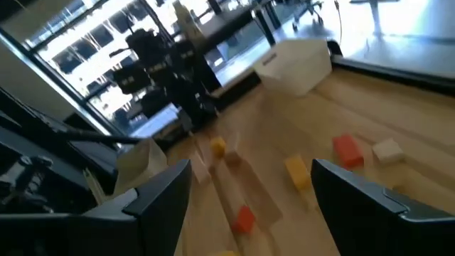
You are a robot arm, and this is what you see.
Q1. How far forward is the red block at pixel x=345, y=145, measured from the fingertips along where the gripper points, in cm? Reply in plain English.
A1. The approach-axis offset between the TCP and the red block at pixel x=345, y=145 is 24.5cm.

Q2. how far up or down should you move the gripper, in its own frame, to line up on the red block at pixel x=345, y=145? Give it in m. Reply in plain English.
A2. In the gripper's frame, the vertical correction needed to align with the red block at pixel x=345, y=145 is 0.102m down.

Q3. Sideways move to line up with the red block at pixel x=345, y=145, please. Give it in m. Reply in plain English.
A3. The TCP must translate sideways to align with the red block at pixel x=345, y=145, by 0.173m right.

